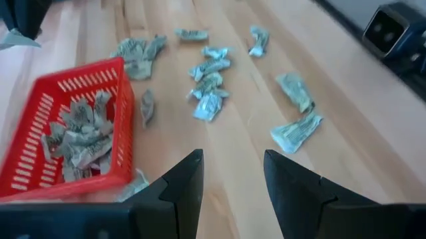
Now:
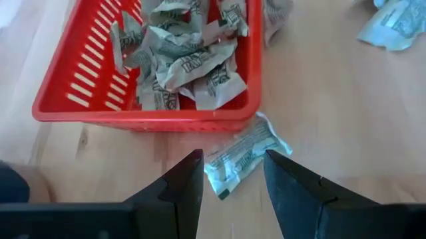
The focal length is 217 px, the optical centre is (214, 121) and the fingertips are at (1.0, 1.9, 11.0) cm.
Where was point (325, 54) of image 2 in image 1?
[176, 128]
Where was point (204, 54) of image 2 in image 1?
[104, 141]
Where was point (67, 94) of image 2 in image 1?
[11, 184]
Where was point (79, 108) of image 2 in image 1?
[20, 191]
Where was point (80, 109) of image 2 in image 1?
[20, 192]
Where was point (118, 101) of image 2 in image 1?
[49, 180]
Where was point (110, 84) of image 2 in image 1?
[43, 171]
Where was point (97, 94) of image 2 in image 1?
[33, 180]
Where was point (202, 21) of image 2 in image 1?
[102, 121]
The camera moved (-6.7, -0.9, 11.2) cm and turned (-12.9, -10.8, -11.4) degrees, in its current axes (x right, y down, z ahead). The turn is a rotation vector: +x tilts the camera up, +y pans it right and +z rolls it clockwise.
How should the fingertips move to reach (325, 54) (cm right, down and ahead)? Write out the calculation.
In image 1: (176, 128)
Lens distortion: small
With the camera's turn undone = (176, 128) rotated by (12.9, 10.8, 11.4) degrees = (221, 75)
Disparity in x = 221 − 325 = -104 px
Pixels from centre = 221 − 214 = 7 px
Depth = (focal length × move right − pixels from centre × move ahead) ÷ disparity = (217 × (-6.7) − 7 × 11.2) ÷ (-104) = (-1453.9 − 78.4) ÷ (-104) = -1532.3 ÷ (-104) = 14.7 cm
Right of the camera = (x − centre x) × depth ÷ focal length = (325 − 214) × 14.7 ÷ 217 = 7.5 cm
Down from the camera = (y − centre y) × depth ÷ focal length = (54 − 121) × 14.7 ÷ 217 = -4.5 cm
Offset = (right, down, depth) − fingertips = (7.5, -4.5, 14.7) − (1.0, 1.9, 11.0) = (6.5, -6.4, 3.7) cm
Between the fingers? no
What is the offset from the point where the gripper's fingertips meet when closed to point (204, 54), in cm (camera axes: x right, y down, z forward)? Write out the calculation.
In image 1: (104, 141)
Lens distortion: small
With the camera's turn undone = (104, 141) rotated by (12.9, 10.8, 11.4) degrees = (153, 75)
Disparity in x = 153 − 204 = -51 px
Pixels from centre = 153 − 214 = -61 px
Depth = (focal length × move right − pixels from centre × move ahead) ÷ disparity = (217 × (-6.7) − (-61) × 11.2) ÷ (-51) = (-1453.9 − (-683.2)) ÷ (-51) = -770.7 ÷ (-51) = 15.1 cm
Right of the camera = (x − centre x) × depth ÷ focal length = (204 − 214) × 15.1 ÷ 217 = -0.7 cm
Down from the camera = (y − centre y) × depth ÷ focal length = (54 − 121) × 15.1 ÷ 217 = -4.7 cm
Offset = (right, down, depth) − fingertips = (-0.7, -4.7, 15.1) − (1.0, 1.9, 11.0) = (-1.7, -6.6, 4.1) cm
Between the fingers? no
